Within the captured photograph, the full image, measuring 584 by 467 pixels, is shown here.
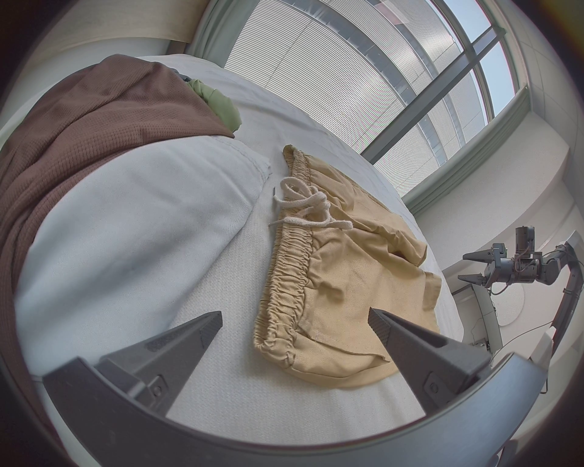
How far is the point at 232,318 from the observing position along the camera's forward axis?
3.85 inches

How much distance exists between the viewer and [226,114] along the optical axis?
0.171m

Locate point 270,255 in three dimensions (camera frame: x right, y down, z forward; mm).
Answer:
(-21, 19, 145)

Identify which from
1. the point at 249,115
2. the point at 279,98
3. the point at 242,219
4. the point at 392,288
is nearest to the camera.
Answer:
the point at 242,219

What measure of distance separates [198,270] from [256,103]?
489 mm

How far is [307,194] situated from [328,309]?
12.1 cm

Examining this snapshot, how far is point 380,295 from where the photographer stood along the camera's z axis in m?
0.197

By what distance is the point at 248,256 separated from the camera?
5.20 inches

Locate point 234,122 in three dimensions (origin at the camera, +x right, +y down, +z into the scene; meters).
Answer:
(-0.080, -0.155, 0.181)

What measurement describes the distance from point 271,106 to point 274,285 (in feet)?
1.866

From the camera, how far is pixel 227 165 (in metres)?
0.130

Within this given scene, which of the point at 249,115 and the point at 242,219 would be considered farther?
the point at 249,115

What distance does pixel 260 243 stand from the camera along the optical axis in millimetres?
146

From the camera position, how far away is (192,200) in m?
0.096

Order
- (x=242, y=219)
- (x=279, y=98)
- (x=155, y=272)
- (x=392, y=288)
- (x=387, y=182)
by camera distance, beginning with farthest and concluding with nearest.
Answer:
(x=387, y=182)
(x=279, y=98)
(x=392, y=288)
(x=242, y=219)
(x=155, y=272)

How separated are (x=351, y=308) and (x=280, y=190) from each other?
0.167m

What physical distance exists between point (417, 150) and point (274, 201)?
1710 mm

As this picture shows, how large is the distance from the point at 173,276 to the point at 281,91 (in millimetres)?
1228

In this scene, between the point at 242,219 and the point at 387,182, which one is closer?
the point at 242,219

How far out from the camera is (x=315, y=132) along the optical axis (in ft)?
1.724

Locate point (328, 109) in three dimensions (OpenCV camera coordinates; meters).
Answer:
(0.265, -0.912, 0.944)

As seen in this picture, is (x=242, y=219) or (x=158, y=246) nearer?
(x=158, y=246)

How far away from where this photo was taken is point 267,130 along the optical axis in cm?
30.2
